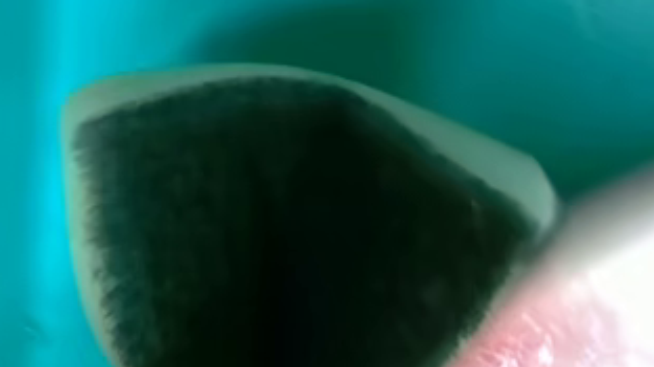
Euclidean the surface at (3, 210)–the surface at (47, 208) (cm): 0.9
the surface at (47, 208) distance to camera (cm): 13.3
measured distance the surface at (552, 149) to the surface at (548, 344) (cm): 3.3
